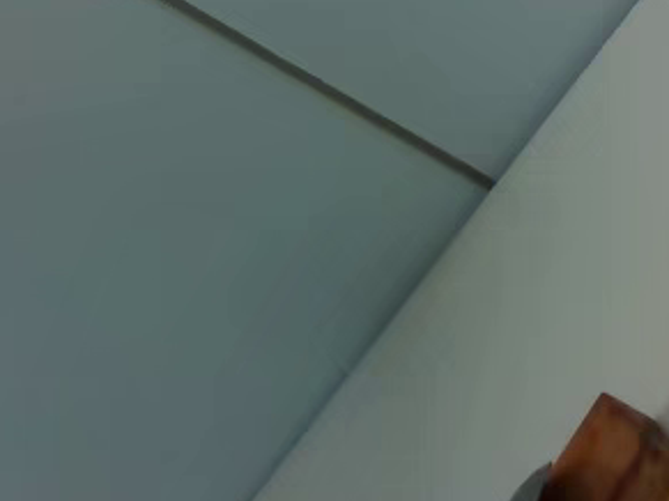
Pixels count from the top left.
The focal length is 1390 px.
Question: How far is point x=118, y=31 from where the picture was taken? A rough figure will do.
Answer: 45cm

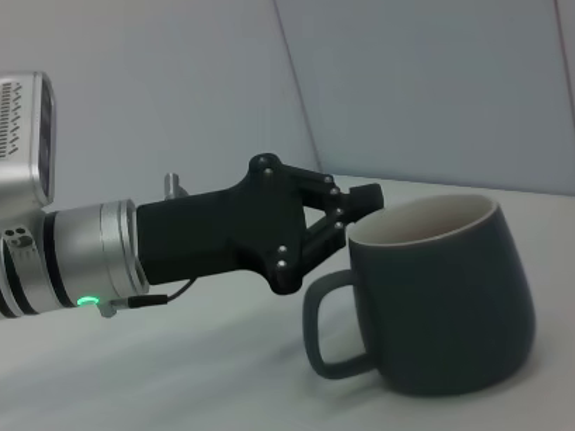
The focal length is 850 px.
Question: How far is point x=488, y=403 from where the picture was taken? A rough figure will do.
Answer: 43cm

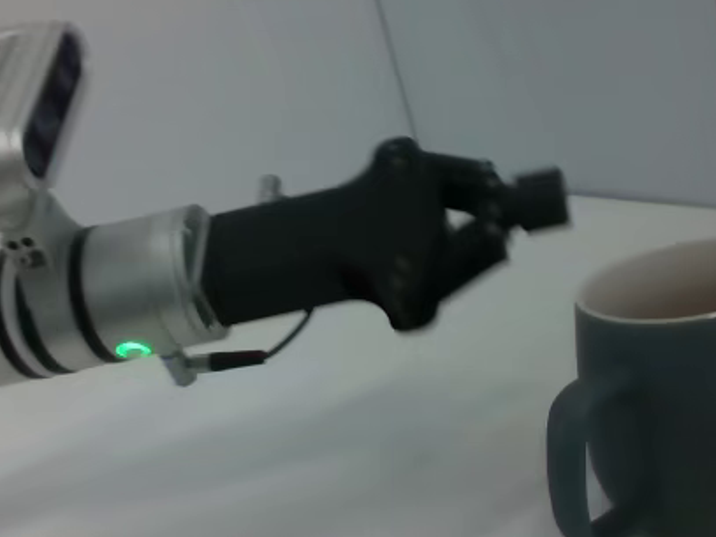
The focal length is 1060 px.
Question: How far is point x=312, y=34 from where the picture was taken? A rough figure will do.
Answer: 95cm

